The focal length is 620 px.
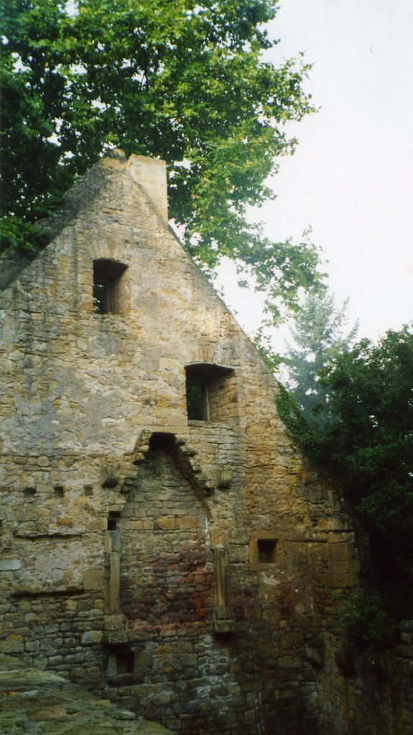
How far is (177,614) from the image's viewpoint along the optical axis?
9352 millimetres

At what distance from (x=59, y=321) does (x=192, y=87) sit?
8247 millimetres

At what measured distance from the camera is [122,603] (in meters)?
8.96

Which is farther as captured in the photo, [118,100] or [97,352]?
[118,100]

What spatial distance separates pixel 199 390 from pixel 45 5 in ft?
28.6

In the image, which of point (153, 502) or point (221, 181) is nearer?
point (153, 502)

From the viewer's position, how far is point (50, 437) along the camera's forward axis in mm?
8953

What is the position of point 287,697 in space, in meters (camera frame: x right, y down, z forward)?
(1.29, 5.23, 9.89)

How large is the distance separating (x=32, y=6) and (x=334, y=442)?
435 inches

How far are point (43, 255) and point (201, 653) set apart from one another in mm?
6519

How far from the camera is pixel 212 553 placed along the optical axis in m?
9.91

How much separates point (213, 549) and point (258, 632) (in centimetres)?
150

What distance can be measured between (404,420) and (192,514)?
3702mm

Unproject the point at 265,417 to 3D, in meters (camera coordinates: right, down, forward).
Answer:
(1.04, 0.88, 11.05)

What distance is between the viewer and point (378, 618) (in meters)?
9.34

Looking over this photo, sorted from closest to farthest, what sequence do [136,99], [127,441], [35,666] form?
[35,666]
[127,441]
[136,99]

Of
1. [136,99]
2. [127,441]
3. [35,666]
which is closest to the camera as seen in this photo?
[35,666]

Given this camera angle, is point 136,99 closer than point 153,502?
No

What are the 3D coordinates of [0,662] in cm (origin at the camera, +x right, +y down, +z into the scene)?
(-227, 325, 687)

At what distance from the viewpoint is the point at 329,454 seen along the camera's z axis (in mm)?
10859

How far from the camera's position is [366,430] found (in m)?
10.2

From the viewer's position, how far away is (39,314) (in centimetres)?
936

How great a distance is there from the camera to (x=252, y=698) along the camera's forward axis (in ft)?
31.5
